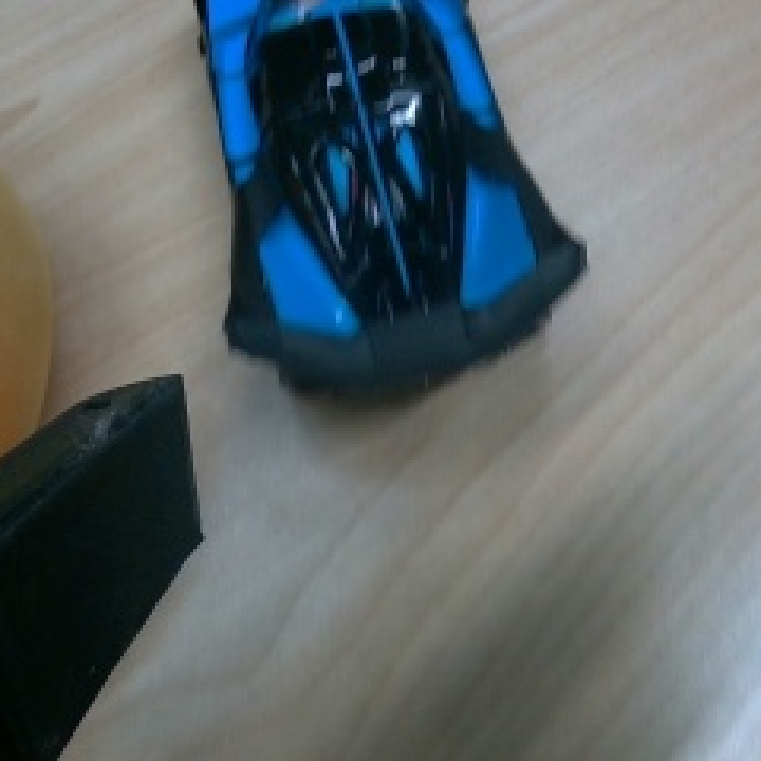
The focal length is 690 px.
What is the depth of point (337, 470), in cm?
14.9
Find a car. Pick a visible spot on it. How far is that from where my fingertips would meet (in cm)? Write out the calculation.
Where the fingertips would meet: at (522, 420), depth: about 11.2 cm
Car: at (407, 255), depth: about 13.5 cm
Ahead = object depth - fingertip depth = 13.5 - 11.2 = 2.3 cm
Right of the fingertips: about -2.0 cm
Down from the fingertips: about -3.1 cm
Distance = sqrt(ahead^2 + right^2 + down^2) = sqrt(2.3^2 + (-2.0)^2 + (-3.1)^2) = 4.3 cm
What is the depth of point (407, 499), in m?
0.146
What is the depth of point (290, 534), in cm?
14.4
